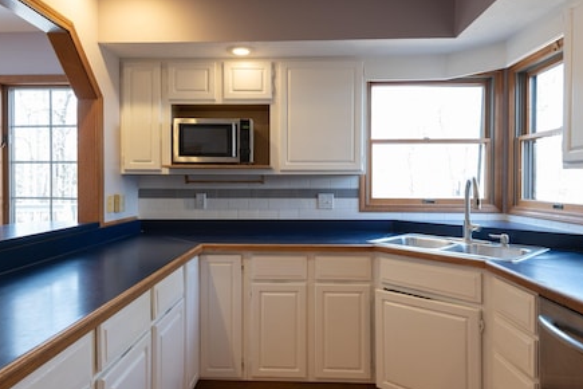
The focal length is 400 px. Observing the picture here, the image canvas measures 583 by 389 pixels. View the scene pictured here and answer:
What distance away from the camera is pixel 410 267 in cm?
213

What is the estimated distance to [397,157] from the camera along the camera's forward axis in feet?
9.61

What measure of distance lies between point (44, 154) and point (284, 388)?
2604mm

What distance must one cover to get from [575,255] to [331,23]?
178 cm

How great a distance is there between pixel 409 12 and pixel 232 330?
7.06 feet

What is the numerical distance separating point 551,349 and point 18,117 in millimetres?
3804

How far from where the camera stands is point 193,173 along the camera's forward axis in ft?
9.24

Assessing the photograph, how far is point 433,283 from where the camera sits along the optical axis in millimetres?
2043

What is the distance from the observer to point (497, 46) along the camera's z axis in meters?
2.53

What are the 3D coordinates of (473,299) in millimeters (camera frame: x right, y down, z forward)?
(866, 499, 1927)

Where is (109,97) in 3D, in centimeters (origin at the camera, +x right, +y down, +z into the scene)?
(-116, -62, 248)

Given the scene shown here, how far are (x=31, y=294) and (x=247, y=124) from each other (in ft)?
5.32

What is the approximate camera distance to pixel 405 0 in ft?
7.73

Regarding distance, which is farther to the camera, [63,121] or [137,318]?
[63,121]

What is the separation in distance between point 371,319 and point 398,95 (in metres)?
1.59

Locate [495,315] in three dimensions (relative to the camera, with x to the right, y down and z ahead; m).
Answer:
(0.92, 0.55, 1.84)

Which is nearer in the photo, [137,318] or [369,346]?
[137,318]

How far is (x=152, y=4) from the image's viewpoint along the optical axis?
2385 mm

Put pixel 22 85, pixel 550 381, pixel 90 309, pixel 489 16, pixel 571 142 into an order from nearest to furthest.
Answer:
pixel 90 309
pixel 550 381
pixel 571 142
pixel 489 16
pixel 22 85

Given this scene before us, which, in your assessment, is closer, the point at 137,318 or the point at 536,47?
the point at 137,318

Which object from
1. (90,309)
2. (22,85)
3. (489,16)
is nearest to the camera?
(90,309)

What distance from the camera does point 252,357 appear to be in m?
2.35

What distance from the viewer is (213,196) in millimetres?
2915
